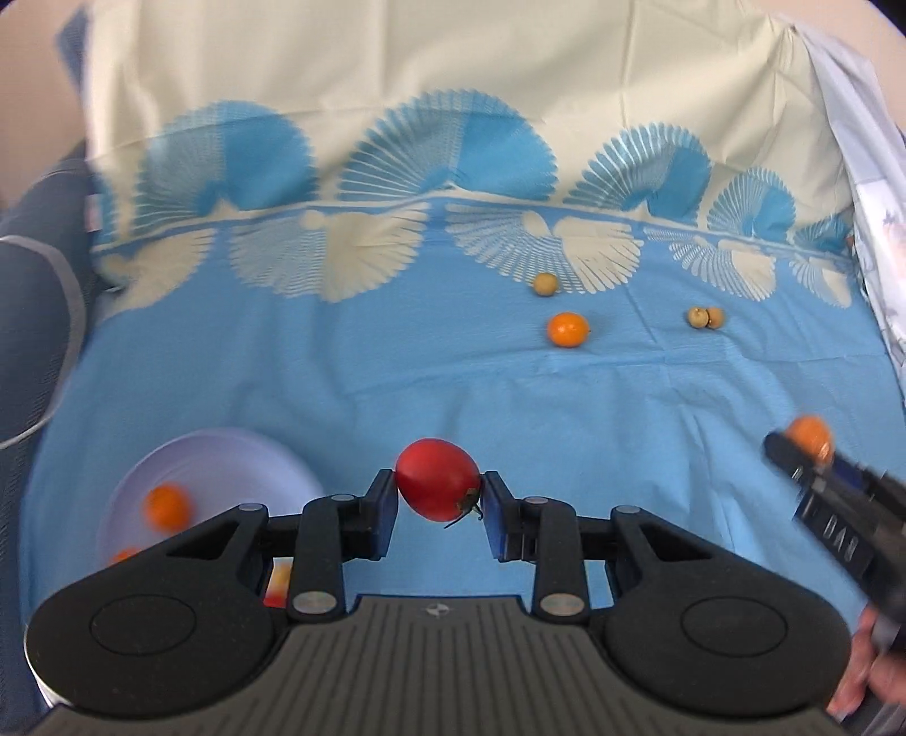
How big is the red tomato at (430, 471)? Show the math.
Actual span ≈ 2.9 cm
Endpoints: (406, 447), (468, 510)
Span in pixels = √((468 − 406)² + (510 − 447)²) = 88 px
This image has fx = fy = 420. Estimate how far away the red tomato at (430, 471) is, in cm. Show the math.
Distance = focal length × actual span / span in pixels = 420 × 2.9 / 88 = 13.8 cm
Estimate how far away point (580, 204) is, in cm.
49.0
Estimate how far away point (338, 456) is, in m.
0.322
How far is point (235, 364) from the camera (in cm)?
36.0
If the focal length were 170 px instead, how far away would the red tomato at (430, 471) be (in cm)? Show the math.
Distance = focal length × actual span / span in pixels = 170 × 2.9 / 88 = 5.6 cm
